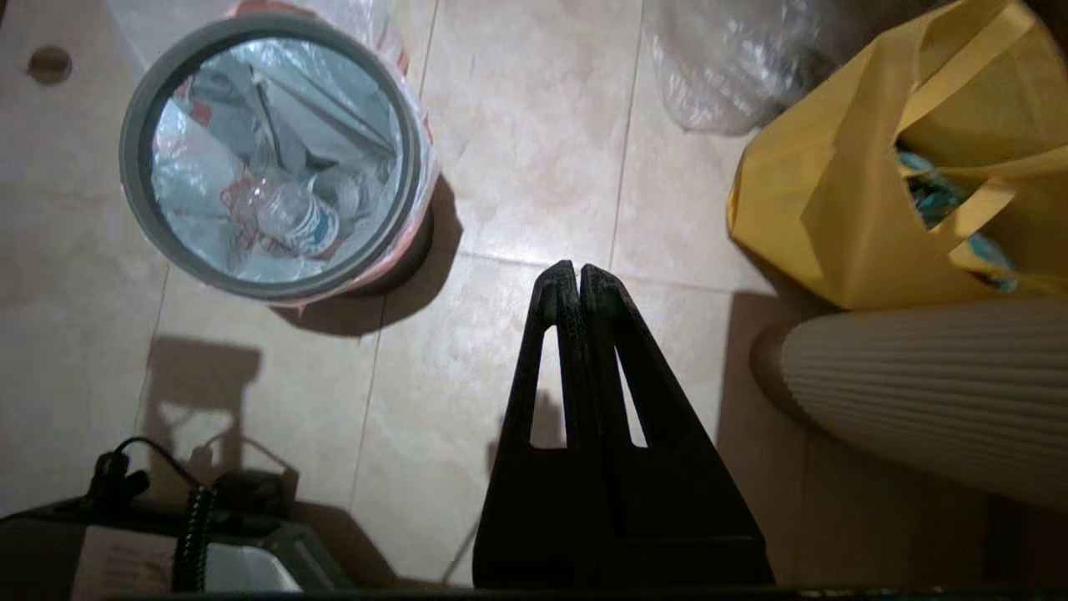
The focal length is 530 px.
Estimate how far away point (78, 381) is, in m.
0.732
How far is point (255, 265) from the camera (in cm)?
49.9
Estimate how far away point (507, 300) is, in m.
0.756
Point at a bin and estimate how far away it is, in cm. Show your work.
Pixel: (131, 188)
Opposite edges: (136, 88), (418, 229)
Apparent span = sqrt((418 - 136)^2 + (229 - 88)^2) = 315 px
Actual span ≈ 27.9 cm
Depth = focal length * actual span / apparent span = 530 * 27.9 / 315 = 46.9 cm
